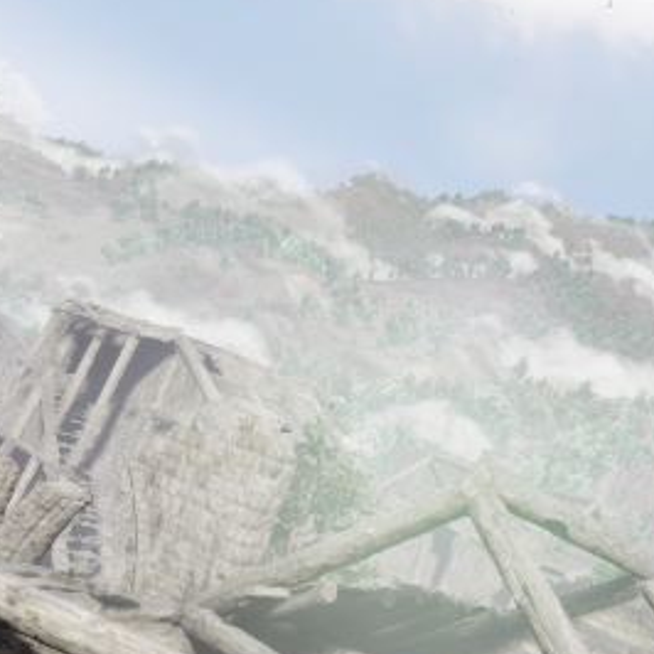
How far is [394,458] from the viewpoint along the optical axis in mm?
67054

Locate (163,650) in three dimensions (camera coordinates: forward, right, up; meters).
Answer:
(9.62, -1.58, -3.41)

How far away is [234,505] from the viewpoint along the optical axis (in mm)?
15344

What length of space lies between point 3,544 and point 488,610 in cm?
962

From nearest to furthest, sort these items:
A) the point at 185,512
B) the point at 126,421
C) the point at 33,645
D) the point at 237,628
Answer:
the point at 33,645, the point at 237,628, the point at 185,512, the point at 126,421

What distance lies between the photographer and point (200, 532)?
15569 millimetres

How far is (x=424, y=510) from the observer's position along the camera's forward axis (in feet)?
34.7

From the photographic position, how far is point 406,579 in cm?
4383

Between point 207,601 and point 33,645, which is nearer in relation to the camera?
point 33,645

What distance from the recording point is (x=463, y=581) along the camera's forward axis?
41.5m

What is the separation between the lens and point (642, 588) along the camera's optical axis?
1282 cm

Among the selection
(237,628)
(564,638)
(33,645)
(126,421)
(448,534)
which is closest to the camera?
(564,638)

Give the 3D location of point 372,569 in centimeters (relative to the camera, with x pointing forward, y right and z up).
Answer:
(2378, 161, -680)

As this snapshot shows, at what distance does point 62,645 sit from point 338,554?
11.1ft

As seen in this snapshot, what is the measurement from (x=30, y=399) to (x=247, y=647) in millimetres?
26548

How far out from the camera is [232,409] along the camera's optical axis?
16067 mm

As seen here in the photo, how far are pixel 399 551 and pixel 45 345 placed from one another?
823 inches

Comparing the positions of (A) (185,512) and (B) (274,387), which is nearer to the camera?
(A) (185,512)

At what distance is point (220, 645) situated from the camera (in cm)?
1226

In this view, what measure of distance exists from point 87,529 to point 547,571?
20477 mm

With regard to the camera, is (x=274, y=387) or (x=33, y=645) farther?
(x=274, y=387)

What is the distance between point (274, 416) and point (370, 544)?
4891 mm

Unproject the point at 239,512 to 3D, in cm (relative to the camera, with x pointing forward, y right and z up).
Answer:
(1524, -132, -322)
